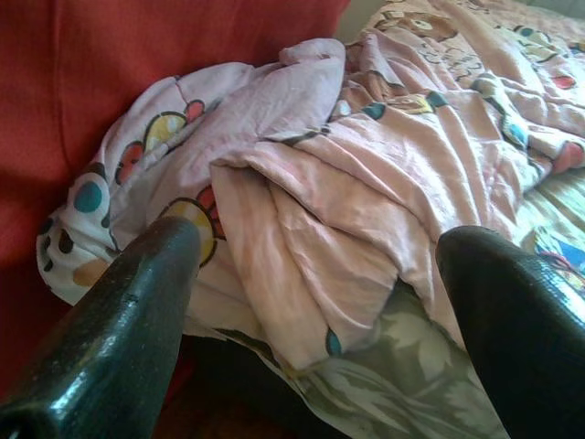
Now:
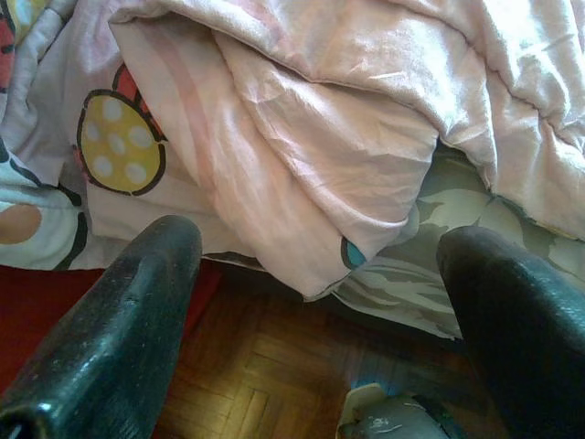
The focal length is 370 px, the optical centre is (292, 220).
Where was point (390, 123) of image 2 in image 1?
[370, 258]
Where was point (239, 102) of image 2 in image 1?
[278, 226]
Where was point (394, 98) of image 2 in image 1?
[373, 244]
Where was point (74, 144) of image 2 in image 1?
hidden
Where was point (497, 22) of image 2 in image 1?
[437, 215]
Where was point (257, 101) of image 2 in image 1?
[290, 228]
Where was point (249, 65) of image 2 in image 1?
[289, 206]
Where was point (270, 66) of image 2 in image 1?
[302, 210]
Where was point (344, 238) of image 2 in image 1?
[329, 328]
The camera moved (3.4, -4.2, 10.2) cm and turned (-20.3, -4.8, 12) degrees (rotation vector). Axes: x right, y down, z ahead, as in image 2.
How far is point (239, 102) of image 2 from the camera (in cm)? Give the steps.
In image 1: (278, 226)
Lens distortion: small
Without the rotation = (278, 226) rotated by (20.3, 4.8, -12) degrees = (296, 90)
Disparity in x = 296 − 239 = 57 px
Pixels from centre = 296 − 292 = 4 px
Depth = (focal length × move right − pixels from centre × move ahead) / disparity = (370 × 3.4 − 4 × 10.2) / 57 = (1258 − 40.8) / 57 = 1217.2 / 57 = 21.4 cm
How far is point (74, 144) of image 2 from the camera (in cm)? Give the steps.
In image 1: hidden, so can't triangulate
Estimated depth ≈ 25.1 cm
